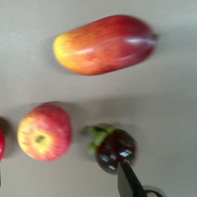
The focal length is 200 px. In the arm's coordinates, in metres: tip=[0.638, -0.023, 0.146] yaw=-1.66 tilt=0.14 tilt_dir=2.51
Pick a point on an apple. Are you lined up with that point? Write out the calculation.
Apple: pixel (44, 132)
Where the gripper would land: (68, 130)
Gap right in the image ≈ -0.028 m
Gap up in the image ≈ 0.001 m
Image right, in the arm's axes = (cos(yaw), sin(yaw)) = (cos(-1.66), sin(-1.66)) = (-0.089, -0.996)
Image up, in the arm's axes = (-sin(yaw), cos(yaw)) = (0.996, -0.089)
Move = gap right * image right + gap up * image up = -0.028 * (-0.089, -0.996) + 0.001 * (0.996, -0.089) = (0.003, 0.028) m
Target = tip + move = (0.638, -0.023) + (0.003, 0.028) = (0.641, 0.005) m
Length of the move = sqrt(0.003^2 + 0.028^2) = 0.028 m
Lined up (within 0.02 m)? 0.028 >= 0.02, so no
